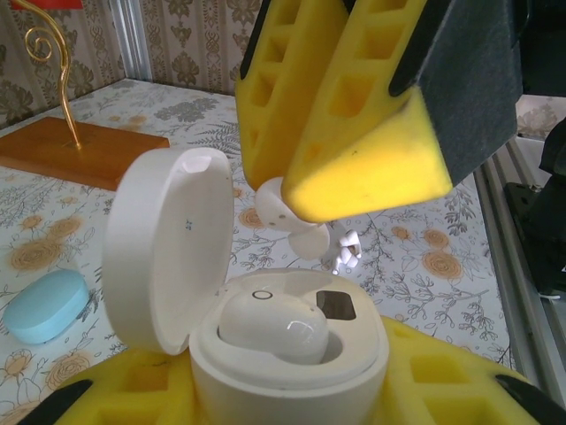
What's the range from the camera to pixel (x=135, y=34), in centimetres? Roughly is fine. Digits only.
74
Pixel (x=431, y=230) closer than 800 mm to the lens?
Yes.
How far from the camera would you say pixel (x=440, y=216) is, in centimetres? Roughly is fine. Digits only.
41
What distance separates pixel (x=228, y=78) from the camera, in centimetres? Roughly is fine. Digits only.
74
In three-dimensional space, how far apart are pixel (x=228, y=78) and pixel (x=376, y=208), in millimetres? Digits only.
731
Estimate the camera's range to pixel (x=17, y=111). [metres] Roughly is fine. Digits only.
0.56
